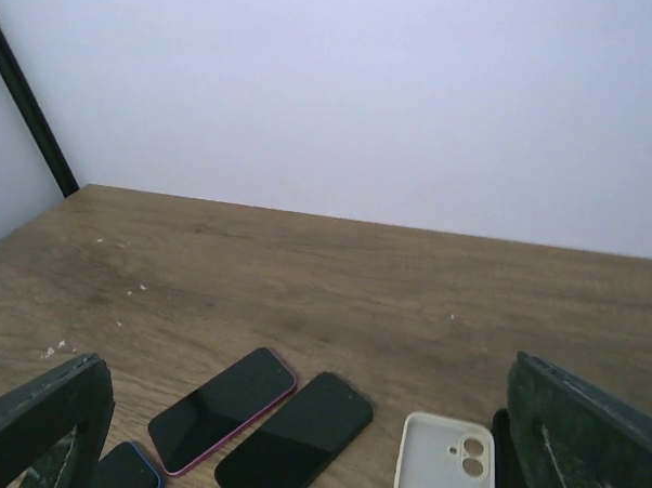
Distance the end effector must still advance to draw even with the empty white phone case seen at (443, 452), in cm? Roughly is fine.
18
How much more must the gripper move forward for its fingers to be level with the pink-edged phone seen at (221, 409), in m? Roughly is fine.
0.23
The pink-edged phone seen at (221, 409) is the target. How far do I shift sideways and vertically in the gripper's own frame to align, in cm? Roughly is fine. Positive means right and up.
-9, -27
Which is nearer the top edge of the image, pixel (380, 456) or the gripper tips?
The gripper tips.
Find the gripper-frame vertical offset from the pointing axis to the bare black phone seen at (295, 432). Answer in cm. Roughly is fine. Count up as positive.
-27
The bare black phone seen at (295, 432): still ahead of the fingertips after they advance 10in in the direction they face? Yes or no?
No.
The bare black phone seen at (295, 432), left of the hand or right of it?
left
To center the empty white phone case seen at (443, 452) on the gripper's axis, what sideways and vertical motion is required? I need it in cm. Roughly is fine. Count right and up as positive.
12, -26
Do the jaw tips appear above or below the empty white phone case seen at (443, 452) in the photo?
Above.
